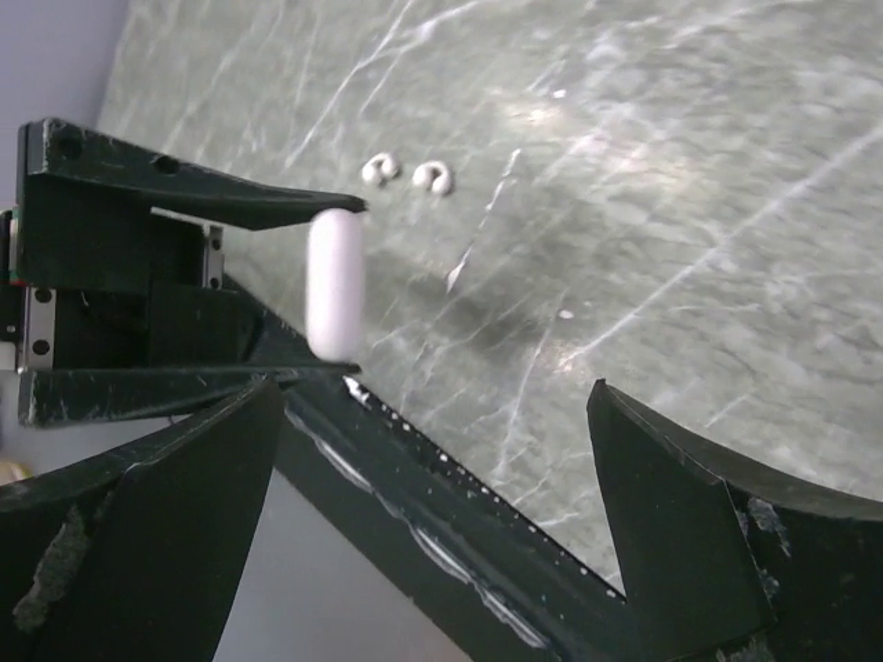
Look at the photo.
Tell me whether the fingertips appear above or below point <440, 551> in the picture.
above
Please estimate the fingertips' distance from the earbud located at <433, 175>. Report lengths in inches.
11.0
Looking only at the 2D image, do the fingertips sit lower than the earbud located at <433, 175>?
yes
